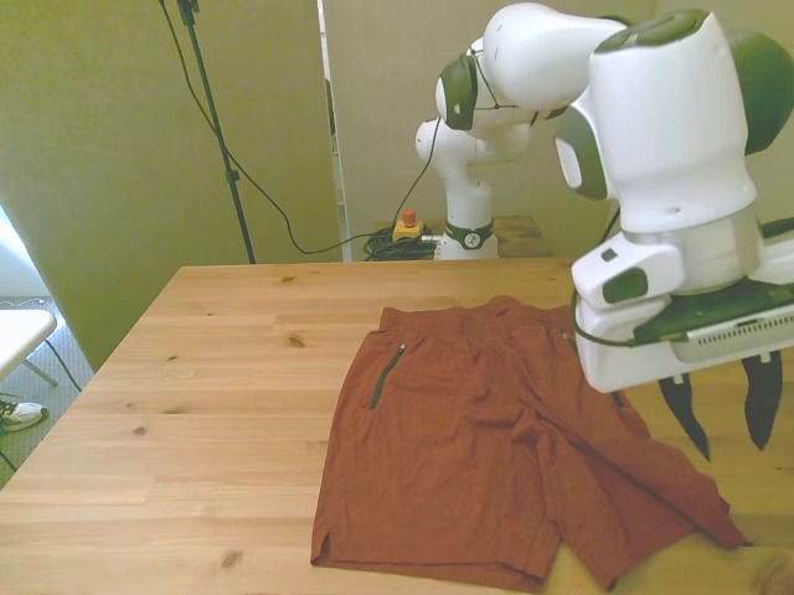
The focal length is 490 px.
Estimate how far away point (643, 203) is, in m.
0.338
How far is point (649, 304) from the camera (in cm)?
35.6
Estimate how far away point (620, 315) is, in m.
0.371
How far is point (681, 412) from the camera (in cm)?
39.9
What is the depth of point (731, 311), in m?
0.360
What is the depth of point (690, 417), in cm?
40.0
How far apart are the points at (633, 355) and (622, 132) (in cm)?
16.8
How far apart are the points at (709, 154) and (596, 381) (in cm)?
18.3
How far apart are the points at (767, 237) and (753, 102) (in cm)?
10.4
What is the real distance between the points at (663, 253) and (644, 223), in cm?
2.4
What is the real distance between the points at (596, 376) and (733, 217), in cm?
14.9
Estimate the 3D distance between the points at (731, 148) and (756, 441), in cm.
25.3
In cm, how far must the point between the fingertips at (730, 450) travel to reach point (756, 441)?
2.1
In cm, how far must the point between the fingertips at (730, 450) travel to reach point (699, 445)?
3.4
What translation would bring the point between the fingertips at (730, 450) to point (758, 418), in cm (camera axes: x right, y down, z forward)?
0.6, -3.4, -2.5
